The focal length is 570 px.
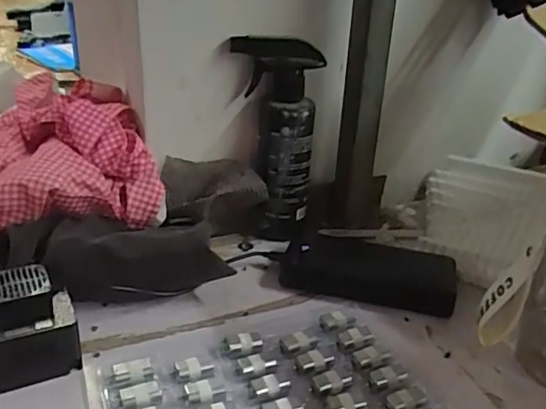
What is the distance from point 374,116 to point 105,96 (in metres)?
0.275

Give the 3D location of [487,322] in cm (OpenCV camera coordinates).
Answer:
(15.7, 8.7, 41.9)

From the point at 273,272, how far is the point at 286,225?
0.072 m

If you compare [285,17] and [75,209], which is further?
[285,17]

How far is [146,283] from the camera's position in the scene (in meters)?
0.476

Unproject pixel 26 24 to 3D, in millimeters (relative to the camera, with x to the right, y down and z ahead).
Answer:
(-625, -457, 1436)

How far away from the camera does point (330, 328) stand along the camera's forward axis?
463mm

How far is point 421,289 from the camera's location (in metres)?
0.494

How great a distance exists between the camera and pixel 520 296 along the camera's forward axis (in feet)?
1.340

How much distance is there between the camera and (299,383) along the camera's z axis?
409mm

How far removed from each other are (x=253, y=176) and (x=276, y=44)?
12.9cm

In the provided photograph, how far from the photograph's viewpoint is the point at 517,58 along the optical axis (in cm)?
67.1

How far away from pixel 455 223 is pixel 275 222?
0.198 metres

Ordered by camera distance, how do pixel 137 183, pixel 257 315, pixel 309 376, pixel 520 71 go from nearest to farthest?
1. pixel 309 376
2. pixel 257 315
3. pixel 137 183
4. pixel 520 71

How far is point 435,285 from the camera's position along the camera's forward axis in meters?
0.492

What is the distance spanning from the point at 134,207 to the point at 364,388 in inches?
10.48

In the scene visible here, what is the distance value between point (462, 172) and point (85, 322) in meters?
0.459

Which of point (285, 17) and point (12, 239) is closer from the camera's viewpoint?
point (12, 239)

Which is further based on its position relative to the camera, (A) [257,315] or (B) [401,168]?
(B) [401,168]

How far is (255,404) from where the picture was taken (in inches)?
15.37

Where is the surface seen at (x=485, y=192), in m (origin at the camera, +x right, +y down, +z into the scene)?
(0.244, -0.014, 0.656)

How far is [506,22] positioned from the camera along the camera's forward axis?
25.20 inches

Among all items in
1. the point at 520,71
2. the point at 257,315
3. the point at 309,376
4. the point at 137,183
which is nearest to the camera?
the point at 309,376
